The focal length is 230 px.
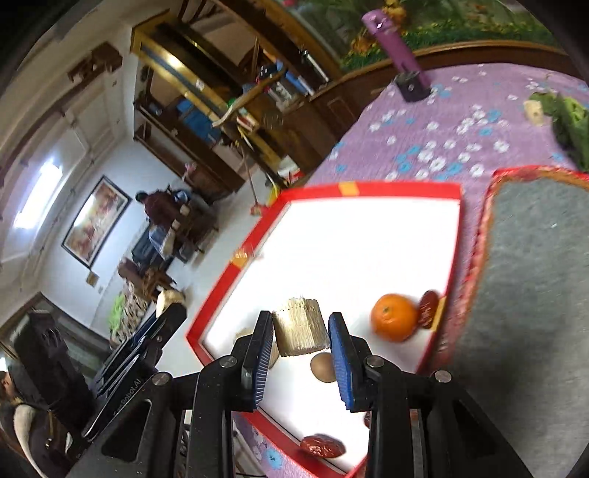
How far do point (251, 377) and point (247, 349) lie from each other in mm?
18

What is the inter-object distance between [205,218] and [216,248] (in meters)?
0.73

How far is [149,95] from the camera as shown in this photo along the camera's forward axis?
7.579ft

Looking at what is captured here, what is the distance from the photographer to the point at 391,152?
29.9 cm

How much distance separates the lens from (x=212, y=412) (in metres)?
0.05

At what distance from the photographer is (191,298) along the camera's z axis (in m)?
2.46

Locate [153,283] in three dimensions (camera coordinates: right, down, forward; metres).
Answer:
(-1.810, 0.270, 2.470)

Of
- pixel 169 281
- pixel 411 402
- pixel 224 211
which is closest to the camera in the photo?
pixel 411 402

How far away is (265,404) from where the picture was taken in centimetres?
18.5

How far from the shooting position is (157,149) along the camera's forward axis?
3.71 metres

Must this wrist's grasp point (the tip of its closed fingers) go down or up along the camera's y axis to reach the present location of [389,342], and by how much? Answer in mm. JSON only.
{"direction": "down", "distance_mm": 25}

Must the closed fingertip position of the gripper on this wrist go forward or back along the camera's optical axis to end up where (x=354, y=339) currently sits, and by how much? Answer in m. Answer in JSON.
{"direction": "back", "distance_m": 0.035}

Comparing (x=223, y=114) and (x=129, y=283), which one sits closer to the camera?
(x=223, y=114)

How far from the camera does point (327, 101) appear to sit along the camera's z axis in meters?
1.19

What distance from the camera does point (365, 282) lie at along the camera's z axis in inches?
7.88

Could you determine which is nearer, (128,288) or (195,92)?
(195,92)

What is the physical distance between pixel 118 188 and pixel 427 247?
5.31 m

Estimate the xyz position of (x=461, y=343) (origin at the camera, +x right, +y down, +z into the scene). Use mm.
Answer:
(112, 56, 117)

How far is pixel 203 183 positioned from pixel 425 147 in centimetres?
431.1

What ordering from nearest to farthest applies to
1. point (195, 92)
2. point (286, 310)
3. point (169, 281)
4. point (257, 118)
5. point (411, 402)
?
point (411, 402)
point (286, 310)
point (257, 118)
point (195, 92)
point (169, 281)

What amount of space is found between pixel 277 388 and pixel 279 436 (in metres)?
0.05

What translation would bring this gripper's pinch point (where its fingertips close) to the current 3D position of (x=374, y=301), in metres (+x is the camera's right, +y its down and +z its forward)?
(0.065, -0.003, 0.054)

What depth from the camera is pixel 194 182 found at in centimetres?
395.0

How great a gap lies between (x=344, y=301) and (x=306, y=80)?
160.6 cm

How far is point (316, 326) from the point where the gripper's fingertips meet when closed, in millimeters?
17

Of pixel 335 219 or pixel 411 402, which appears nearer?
pixel 411 402

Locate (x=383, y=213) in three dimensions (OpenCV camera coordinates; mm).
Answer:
(95, -53, 233)
